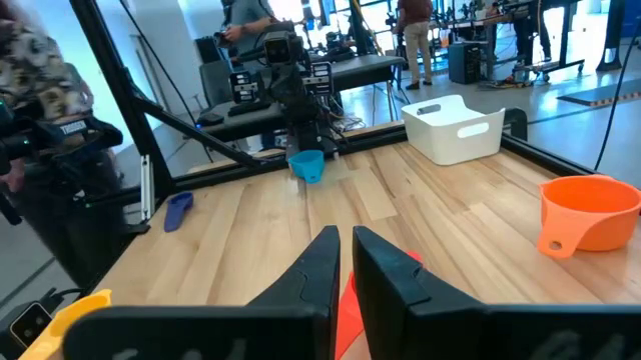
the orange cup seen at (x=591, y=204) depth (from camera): 371 mm.
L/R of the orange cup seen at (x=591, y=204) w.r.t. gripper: Right.
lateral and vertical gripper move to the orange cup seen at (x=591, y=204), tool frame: Right by 306 mm; down by 99 mm.
